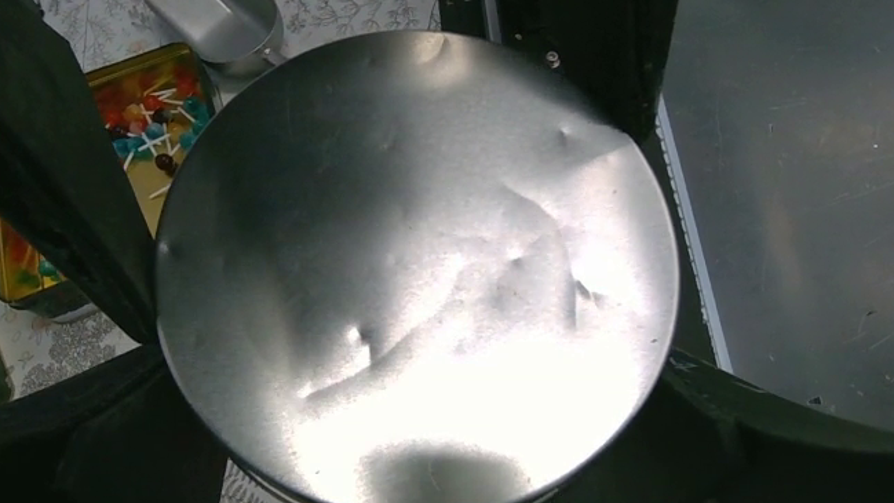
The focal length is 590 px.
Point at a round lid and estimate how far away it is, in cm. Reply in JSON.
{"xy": [418, 265], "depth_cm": 9.0}
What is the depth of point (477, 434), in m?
0.081
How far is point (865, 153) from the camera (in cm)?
43.9
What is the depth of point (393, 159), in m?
0.097
